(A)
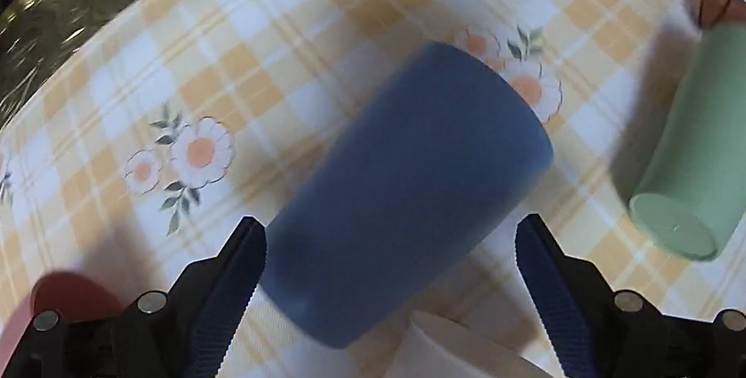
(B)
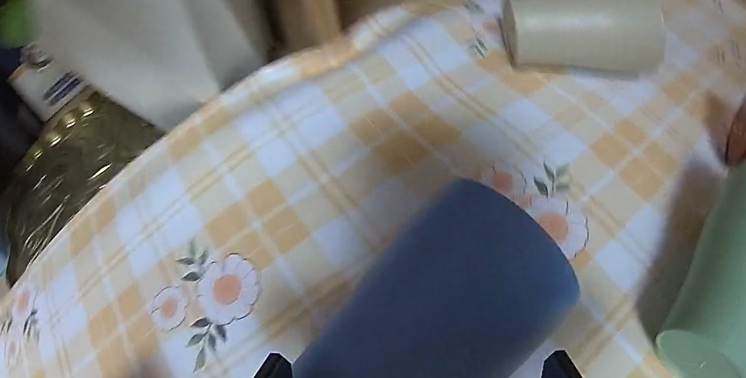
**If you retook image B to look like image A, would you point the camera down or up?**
down

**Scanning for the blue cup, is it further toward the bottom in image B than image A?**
yes

